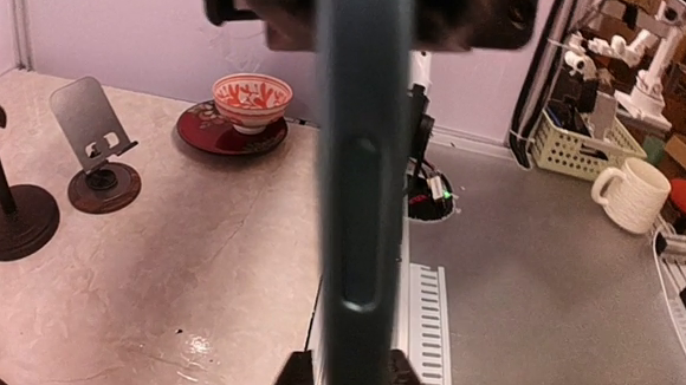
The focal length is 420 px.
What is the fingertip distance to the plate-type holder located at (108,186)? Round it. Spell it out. Forty-four centimetres.
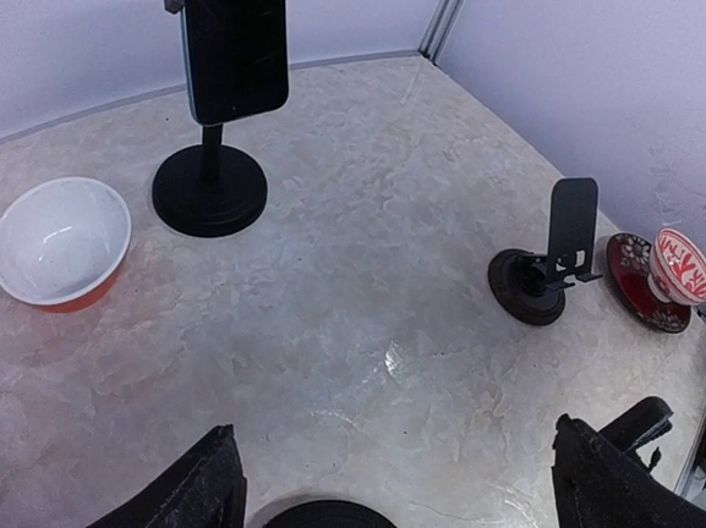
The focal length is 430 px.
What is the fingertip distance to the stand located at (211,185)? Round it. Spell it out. Thirty-four centimetres.
